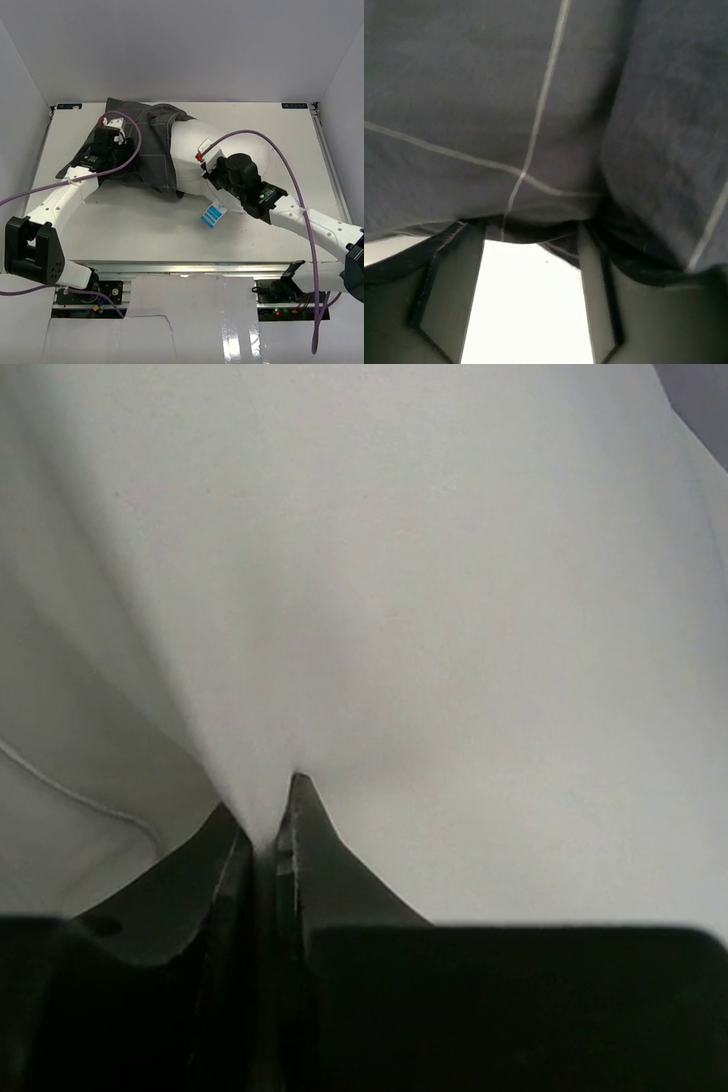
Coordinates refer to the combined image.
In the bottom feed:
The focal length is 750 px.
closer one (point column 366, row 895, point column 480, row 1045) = point column 480, row 1045
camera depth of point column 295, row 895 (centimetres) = 9
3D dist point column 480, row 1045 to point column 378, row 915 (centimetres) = 5
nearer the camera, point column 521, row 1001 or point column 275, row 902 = point column 521, row 1001
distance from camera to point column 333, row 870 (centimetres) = 10
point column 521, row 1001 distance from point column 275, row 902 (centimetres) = 7
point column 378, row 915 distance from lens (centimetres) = 8
